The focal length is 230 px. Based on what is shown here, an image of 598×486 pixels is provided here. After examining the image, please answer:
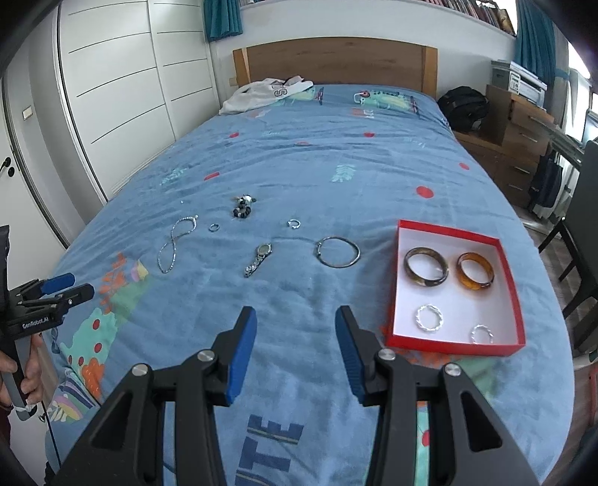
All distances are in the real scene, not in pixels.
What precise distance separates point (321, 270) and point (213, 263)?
0.18 meters

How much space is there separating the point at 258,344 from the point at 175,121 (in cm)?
167.9

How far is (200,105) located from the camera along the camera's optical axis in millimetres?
1495

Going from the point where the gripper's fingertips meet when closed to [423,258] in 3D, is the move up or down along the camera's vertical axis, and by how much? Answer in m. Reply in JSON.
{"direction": "up", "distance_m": 0.025}

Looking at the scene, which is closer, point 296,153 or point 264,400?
point 264,400

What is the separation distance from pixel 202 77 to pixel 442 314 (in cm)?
215.1

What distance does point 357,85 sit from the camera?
3.738ft

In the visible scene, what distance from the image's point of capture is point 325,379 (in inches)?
9.06

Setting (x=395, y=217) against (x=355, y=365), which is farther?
(x=395, y=217)

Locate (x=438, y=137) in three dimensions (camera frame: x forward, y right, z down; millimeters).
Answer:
(746, 604, -482)

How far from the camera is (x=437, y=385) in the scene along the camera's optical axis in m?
0.06

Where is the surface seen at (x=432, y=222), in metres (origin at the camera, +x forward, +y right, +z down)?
(0.384, 0.265, -0.057)

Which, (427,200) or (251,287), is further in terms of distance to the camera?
(427,200)

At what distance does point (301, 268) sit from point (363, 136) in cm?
61.8

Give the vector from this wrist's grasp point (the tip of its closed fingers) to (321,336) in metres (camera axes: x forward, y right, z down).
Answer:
(0.134, 0.030, 0.065)

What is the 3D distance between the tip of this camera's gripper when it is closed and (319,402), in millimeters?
157

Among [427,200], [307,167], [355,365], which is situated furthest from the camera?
[307,167]

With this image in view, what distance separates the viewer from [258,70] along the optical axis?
1405 millimetres

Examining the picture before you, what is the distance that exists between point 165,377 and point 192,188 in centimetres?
57.5

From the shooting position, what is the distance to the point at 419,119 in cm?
93.5

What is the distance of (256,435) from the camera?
0.626 ft

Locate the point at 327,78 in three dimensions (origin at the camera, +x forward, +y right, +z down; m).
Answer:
(1.335, 0.235, -1.284)

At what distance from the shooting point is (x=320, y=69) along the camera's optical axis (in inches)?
51.06

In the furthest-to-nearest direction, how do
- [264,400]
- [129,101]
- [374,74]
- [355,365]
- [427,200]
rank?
[374,74]
[129,101]
[427,200]
[264,400]
[355,365]

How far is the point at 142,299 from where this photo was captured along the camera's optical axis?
0.33 metres

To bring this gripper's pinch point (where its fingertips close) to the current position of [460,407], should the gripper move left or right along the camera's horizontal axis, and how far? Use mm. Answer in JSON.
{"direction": "right", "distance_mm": 48}

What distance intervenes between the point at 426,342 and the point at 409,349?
0.093 feet
